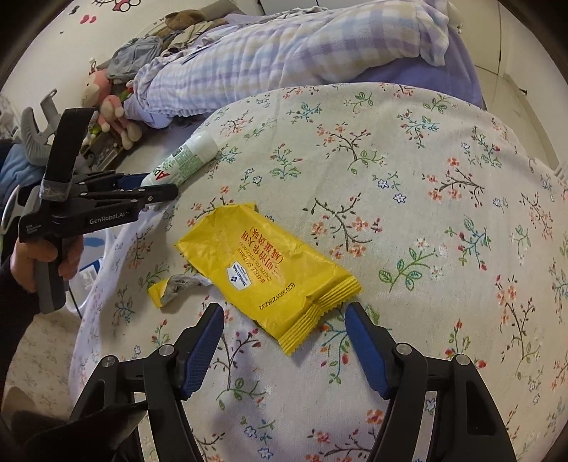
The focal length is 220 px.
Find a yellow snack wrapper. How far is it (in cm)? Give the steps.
Position in the image: (266, 274)
Edge pixels: (233, 305), (296, 237)
Size in pixels = sqrt((296 - 233)^2 + (305 - 237)^2) = 93 px
True size ≈ 5.7 cm
Depth = focal length * true size / size in pixels = 220 * 5.7 / 93 = 13.5 cm
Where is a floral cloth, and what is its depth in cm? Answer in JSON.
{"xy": [426, 199], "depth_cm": 13.8}
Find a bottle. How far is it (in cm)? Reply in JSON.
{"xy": [185, 158], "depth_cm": 20.2}
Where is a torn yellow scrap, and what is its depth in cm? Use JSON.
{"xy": [170, 286], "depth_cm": 15.4}
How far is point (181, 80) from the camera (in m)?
0.47
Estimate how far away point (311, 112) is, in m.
0.22
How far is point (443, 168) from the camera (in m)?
0.14
